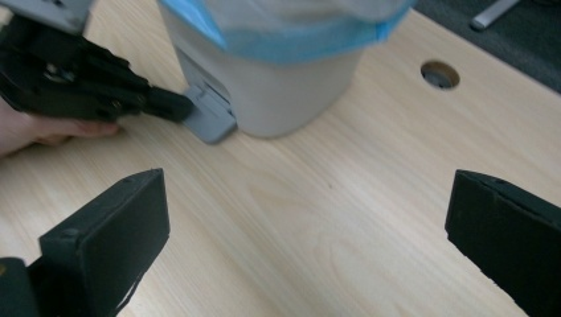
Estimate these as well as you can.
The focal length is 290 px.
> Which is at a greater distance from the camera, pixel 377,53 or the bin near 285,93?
pixel 377,53
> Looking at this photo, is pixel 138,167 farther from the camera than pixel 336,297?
yes
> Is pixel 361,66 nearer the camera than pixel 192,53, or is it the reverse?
pixel 192,53
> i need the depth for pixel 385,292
0.24 m
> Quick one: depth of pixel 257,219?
0.26 m
